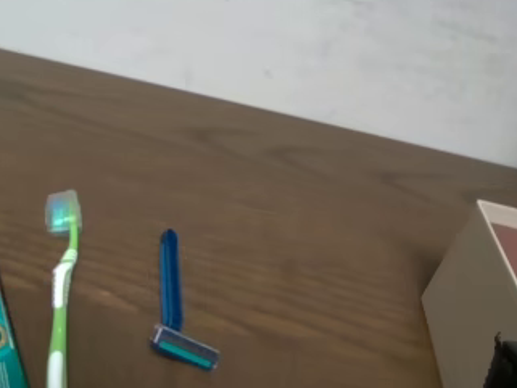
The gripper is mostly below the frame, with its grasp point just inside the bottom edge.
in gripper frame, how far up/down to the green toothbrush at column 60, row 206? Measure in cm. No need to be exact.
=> 10 cm down
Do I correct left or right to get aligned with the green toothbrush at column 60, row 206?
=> left
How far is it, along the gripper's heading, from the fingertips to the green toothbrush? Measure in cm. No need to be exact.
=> approx. 26 cm
